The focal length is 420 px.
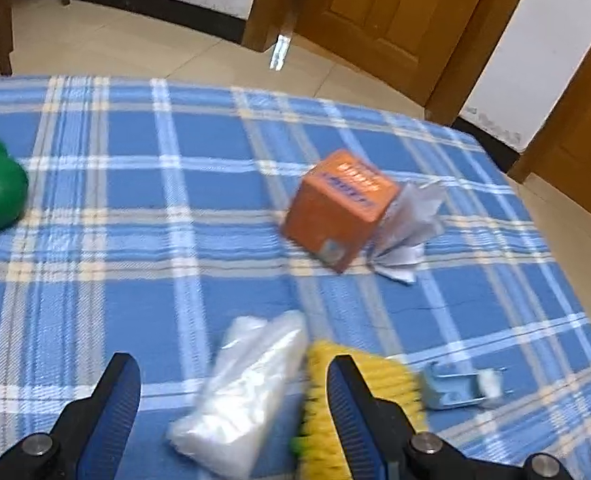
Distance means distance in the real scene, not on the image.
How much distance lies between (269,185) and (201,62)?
4.801 feet

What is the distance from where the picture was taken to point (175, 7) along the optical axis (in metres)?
1.663

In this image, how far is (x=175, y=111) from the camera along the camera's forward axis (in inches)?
11.67

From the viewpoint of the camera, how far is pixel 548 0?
1.200 metres

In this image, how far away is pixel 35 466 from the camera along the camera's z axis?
5.9 centimetres

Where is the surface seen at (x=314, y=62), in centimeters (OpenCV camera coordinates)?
(10.6, -82.5, 182.9)

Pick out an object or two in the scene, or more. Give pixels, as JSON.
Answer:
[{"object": "clear bag", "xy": [243, 397]}]

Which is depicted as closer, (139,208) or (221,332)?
(221,332)

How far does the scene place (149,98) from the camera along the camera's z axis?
0.984ft

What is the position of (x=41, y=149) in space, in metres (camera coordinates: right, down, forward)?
(-0.162, -0.061, 0.231)

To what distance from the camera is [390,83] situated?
190.8 centimetres

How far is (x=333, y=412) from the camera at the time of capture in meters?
0.112

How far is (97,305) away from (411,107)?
1886mm

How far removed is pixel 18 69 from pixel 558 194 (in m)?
2.497

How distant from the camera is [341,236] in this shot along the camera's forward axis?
22.5 centimetres

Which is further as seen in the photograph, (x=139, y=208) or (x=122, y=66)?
(x=122, y=66)

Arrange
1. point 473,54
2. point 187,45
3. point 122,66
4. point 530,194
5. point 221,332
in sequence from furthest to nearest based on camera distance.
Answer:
point 530,194 > point 187,45 > point 473,54 > point 122,66 > point 221,332

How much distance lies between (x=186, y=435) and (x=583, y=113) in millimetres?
2191
